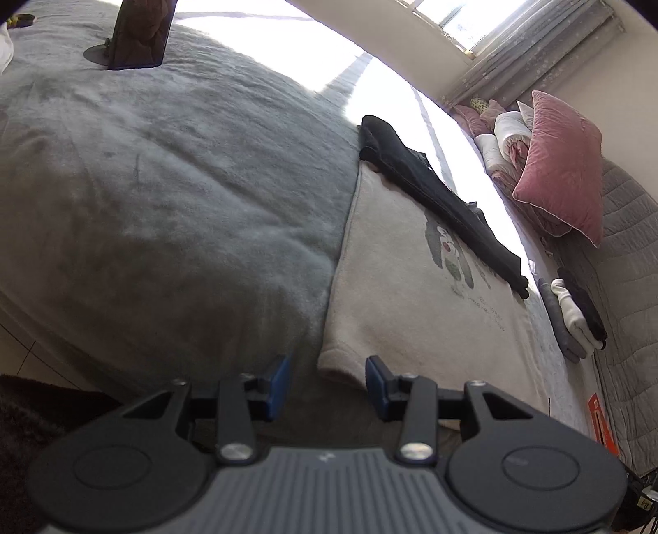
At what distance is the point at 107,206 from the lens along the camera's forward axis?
0.136m

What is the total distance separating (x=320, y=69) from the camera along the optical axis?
51.5cm

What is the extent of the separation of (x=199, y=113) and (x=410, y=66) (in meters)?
2.522

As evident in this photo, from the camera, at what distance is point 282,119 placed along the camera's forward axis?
11.69 inches

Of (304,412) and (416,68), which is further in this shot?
(416,68)

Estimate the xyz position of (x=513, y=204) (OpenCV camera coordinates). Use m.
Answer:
(0.734, -0.334, 1.014)

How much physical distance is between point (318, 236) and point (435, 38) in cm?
263.1

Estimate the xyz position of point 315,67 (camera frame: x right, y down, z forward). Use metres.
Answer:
(-0.023, -0.447, 0.501)

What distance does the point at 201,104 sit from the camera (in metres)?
0.233

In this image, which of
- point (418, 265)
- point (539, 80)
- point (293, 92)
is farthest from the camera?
point (539, 80)

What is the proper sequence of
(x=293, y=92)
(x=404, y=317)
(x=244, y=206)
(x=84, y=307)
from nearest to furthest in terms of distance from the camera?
(x=84, y=307) < (x=244, y=206) < (x=404, y=317) < (x=293, y=92)

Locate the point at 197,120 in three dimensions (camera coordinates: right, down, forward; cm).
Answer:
(-11.1, -14.5, 21.8)

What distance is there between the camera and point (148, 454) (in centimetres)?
5.3

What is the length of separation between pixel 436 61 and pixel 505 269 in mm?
2390

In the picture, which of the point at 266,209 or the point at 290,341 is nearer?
the point at 290,341

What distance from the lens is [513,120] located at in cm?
109.0

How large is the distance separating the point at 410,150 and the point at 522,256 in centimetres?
41.8

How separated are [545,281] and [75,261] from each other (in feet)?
2.856

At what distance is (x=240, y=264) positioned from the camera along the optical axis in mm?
173

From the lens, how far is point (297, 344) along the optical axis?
17.3 centimetres

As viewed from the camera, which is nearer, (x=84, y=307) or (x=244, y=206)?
(x=84, y=307)

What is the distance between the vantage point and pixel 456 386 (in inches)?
9.10

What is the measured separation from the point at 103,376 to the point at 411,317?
0.218 metres
